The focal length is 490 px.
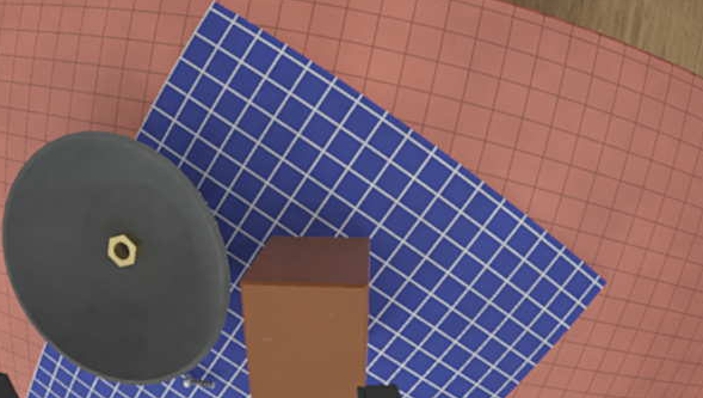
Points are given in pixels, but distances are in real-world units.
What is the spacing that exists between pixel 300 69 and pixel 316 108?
20 millimetres

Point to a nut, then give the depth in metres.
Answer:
(118, 251), 0.244 metres

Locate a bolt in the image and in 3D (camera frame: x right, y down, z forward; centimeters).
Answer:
(197, 381), at (-8.9, 10.7, 26.2)

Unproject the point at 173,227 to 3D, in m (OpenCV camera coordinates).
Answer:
(-0.093, 0.014, 0.243)

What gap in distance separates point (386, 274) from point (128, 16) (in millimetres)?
191

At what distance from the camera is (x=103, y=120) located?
0.238m

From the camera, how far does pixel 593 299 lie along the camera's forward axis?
246mm

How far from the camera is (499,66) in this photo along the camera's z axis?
0.224 meters

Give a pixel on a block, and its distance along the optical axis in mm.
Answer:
[307,319], 186 mm

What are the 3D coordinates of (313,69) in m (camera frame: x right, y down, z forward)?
(-0.018, -0.061, 0.227)

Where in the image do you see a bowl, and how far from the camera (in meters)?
(79, 275), 0.247 meters

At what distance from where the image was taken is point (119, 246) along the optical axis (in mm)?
246

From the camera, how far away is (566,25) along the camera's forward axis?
8.55 inches

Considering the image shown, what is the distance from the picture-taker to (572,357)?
25.5cm

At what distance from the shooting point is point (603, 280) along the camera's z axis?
0.795ft

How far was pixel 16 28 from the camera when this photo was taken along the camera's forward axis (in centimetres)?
22.8
